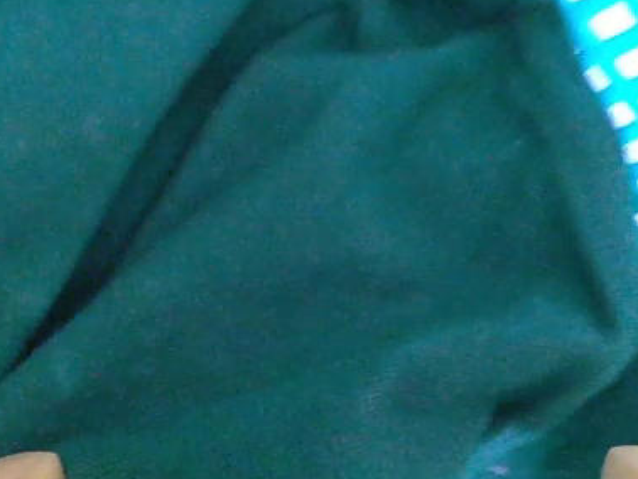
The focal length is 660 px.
From this vantage point, how far off is the surface at [510, 294]?
A) 10.1 cm
B) 5.3 cm

A)

Depth estimate for the surface at [458, 302], please.
A) 6.7 cm
B) 10.1 cm

B)

Of the surface at [600, 236] and the surface at [515, 0], which sits deeper in the scene?
A) the surface at [600, 236]
B) the surface at [515, 0]

B)

The surface at [373, 405] further away than the surface at [306, 46]?
A) Yes
B) No

B)

Depth to the surface at [299, 85], please.
A) 11.1 cm
B) 23.0 cm
C) 47.5 cm

A)

how far the surface at [510, 294] from the surface at [373, 405]
A) 1.3 cm
B) 0.6 cm
C) 2.7 cm
D) 5.8 cm

C)

Estimate the real-world distance between the surface at [299, 85] and the surface at [458, 302].
A) 2.5 cm
B) 4.5 cm

B)

